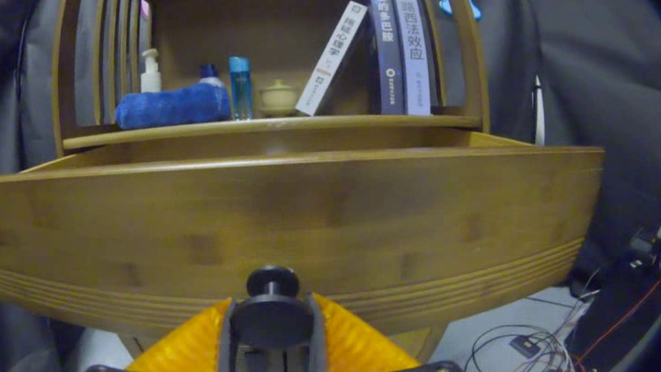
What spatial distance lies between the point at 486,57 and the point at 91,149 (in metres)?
0.994

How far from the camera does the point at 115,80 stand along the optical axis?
1.269ft

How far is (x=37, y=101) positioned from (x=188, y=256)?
72.8 centimetres

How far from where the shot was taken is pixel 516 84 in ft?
2.709

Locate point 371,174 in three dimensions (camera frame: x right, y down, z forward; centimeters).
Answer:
(1.8, -0.6, 13.3)

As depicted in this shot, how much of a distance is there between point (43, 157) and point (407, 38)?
80.4cm

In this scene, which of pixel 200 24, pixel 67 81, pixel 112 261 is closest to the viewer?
pixel 112 261

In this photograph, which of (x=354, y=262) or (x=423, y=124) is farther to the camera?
(x=423, y=124)

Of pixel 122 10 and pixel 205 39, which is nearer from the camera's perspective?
pixel 122 10

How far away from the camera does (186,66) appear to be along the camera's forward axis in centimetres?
56.3

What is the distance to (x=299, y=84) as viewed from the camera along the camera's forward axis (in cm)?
62.8

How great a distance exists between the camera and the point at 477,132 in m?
0.346

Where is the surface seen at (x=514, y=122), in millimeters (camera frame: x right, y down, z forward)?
(645, -241, 878)

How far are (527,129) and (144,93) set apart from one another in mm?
1146

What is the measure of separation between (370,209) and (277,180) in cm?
4.5

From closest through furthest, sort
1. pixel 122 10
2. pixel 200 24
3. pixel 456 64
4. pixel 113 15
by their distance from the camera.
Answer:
pixel 113 15 < pixel 122 10 < pixel 200 24 < pixel 456 64

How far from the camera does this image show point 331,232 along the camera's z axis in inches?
5.45

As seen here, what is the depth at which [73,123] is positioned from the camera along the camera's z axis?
27.8 centimetres

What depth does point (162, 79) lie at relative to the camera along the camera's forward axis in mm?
556

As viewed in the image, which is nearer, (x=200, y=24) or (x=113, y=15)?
(x=113, y=15)

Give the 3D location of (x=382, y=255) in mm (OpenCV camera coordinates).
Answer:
(27, 39, 146)

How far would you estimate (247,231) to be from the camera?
0.434 feet

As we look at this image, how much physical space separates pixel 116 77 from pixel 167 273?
1.519 feet
